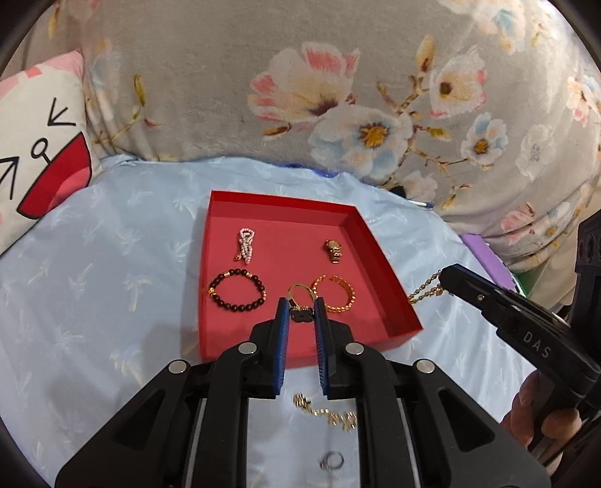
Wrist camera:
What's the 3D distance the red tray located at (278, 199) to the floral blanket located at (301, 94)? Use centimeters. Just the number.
20.2
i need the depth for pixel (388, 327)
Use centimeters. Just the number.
28.2
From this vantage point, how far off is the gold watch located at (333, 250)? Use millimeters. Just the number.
343
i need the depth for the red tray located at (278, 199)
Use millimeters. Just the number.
347
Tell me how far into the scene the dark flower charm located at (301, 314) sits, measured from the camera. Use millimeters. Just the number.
126
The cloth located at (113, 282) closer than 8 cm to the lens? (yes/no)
no
